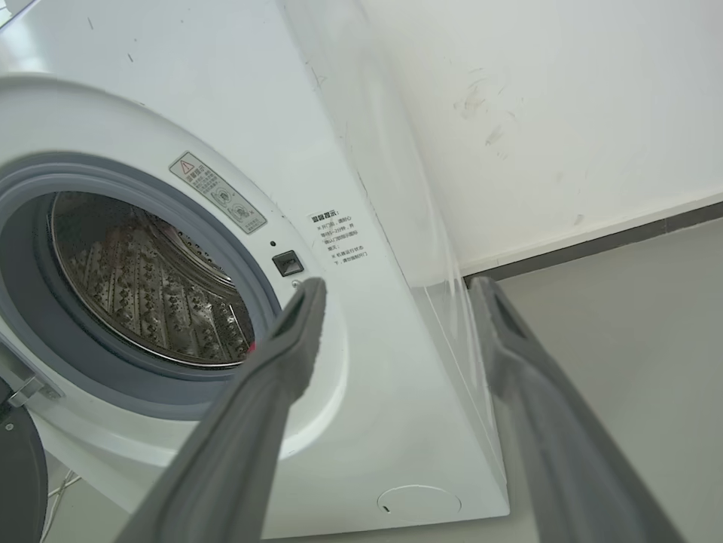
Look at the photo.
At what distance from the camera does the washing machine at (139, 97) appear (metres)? The camera is 0.266 m from the washing machine at (139, 97).
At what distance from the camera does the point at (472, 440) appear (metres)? The camera is 0.418 m from the point at (472, 440).
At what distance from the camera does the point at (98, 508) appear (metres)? The camera is 0.924 m from the point at (98, 508).
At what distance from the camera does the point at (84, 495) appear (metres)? The camera is 0.991 m from the point at (84, 495).
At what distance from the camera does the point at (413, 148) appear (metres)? The camera is 0.694 m from the point at (413, 148).
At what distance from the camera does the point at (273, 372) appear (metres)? The camera is 0.080 m from the point at (273, 372).
